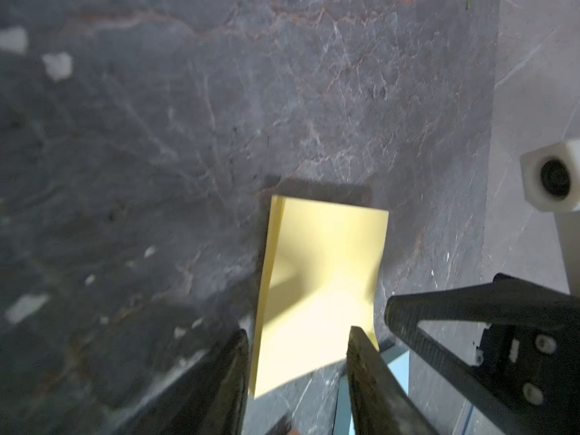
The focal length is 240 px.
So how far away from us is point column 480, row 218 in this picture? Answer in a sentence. It's 14.1 in away.
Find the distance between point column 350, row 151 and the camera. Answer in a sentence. I'd say 4.9 in.
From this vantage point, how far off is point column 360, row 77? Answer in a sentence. I'd estimate 4.8 in.
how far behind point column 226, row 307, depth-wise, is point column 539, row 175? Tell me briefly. 1.2 in behind.
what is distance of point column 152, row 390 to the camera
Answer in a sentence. The camera is 3.0 in from point column 152, row 390.
